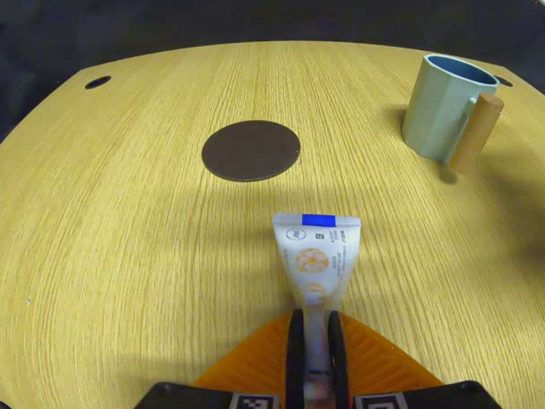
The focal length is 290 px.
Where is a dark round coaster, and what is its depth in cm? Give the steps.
Pixel: (250, 150)
Edges: (201, 155), (299, 145)
Span in pixels = √((299 − 201)² + (155 − 145)²) = 99 px
Real span ≈ 8.9 cm
Depth = focal length × real span / span in pixels = 290 × 8.9 / 99 = 26.1 cm
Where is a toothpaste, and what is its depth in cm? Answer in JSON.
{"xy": [318, 237], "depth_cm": 15.3}
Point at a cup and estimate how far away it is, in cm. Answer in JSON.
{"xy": [454, 80], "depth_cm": 18.0}
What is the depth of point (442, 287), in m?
0.17
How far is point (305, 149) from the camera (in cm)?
25.3
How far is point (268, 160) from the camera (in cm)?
24.0
